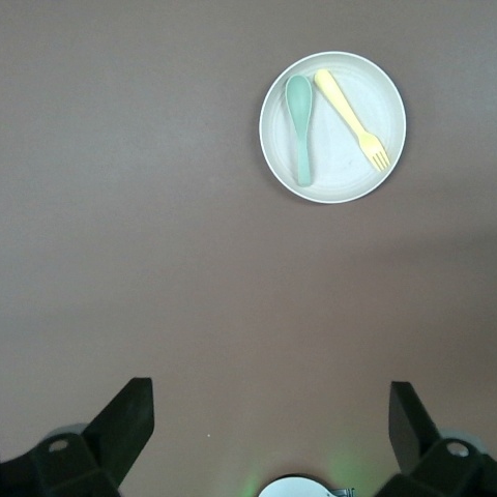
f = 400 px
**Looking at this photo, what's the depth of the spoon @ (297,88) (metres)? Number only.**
0.540

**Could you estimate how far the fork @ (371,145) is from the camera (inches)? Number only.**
22.1

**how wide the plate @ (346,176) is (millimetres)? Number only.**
201

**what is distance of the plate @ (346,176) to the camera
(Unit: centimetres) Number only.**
58.0

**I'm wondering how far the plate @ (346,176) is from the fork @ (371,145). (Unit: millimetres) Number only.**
55

